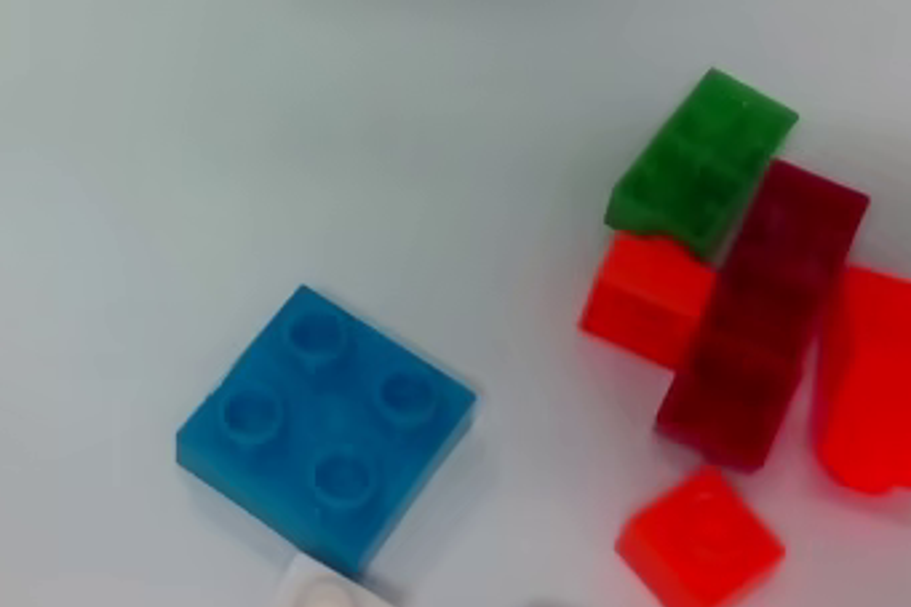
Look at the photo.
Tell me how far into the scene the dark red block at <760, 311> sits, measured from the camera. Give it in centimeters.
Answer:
23.9
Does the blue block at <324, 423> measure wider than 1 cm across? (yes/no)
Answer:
Yes.
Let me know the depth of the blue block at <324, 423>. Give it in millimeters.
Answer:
230
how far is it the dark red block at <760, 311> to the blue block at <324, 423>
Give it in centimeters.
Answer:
6.7
